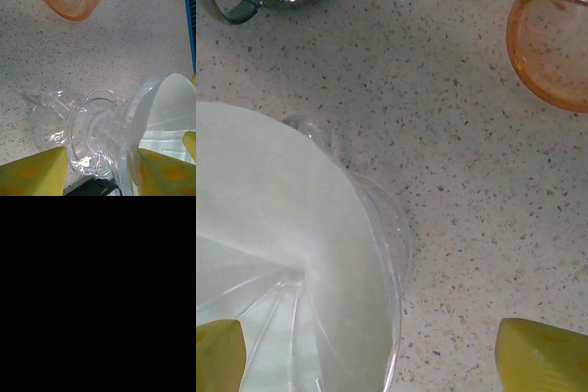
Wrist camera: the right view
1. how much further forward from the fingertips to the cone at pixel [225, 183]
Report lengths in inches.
About 1.4 inches along the axis.
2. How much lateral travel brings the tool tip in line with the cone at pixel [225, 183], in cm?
4.3 centimeters to the left.
